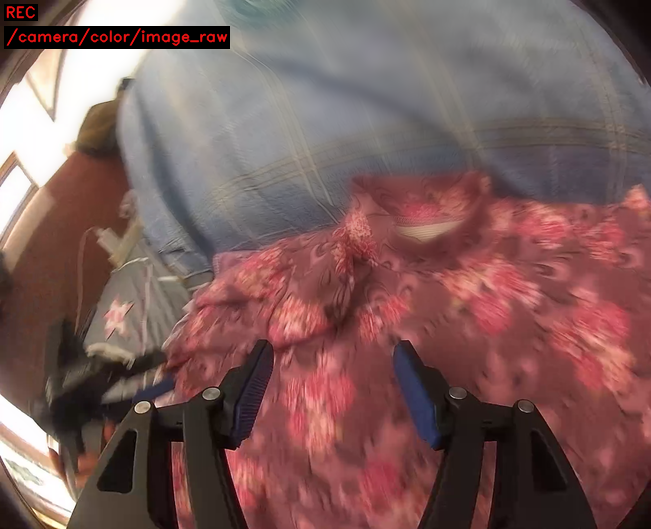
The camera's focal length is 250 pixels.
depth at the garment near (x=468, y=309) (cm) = 13.3
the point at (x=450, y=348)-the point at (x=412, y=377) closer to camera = point at (x=412, y=377)
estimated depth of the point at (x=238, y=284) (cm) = 28.2
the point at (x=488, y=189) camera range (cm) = 15.5
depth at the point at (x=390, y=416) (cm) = 11.9
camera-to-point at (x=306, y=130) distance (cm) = 20.9
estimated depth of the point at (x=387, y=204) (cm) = 19.4
